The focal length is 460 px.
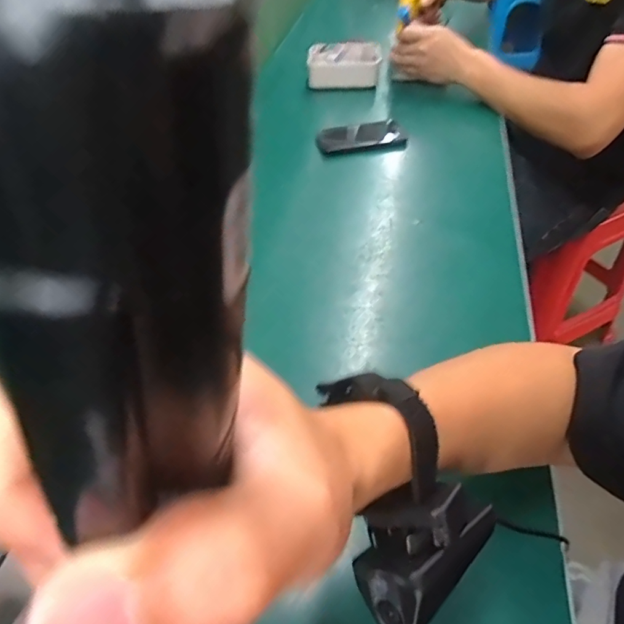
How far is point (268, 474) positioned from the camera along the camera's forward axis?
0.321 ft

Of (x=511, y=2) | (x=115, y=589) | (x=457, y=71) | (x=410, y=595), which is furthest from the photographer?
(x=511, y=2)

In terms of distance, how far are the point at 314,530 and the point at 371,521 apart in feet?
0.373

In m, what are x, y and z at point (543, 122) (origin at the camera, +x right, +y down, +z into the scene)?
(0.348, -0.283, 0.704)

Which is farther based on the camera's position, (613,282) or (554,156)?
(613,282)

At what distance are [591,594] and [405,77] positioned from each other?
78.5 cm

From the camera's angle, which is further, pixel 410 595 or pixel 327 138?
pixel 327 138

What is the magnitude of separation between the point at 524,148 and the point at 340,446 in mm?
854

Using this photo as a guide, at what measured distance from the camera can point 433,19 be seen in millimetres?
902

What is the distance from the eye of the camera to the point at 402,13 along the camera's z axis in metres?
0.752

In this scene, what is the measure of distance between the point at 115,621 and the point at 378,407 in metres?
0.136

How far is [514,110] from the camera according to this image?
0.729 meters

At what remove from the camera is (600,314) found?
1.129 metres

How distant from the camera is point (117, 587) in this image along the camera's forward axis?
6.7cm

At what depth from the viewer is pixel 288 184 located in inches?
27.25

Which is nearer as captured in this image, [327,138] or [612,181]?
[327,138]

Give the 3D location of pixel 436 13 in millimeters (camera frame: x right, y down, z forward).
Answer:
(233, -557, 888)

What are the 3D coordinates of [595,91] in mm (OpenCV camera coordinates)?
(398, -308, 660)

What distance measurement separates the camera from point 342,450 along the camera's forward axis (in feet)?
0.496

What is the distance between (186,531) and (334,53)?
36.44 inches

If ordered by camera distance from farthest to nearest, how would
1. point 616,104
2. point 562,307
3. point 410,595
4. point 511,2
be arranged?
point 511,2 → point 562,307 → point 616,104 → point 410,595

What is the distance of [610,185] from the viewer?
0.861m

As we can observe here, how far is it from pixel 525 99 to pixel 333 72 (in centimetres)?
31.6
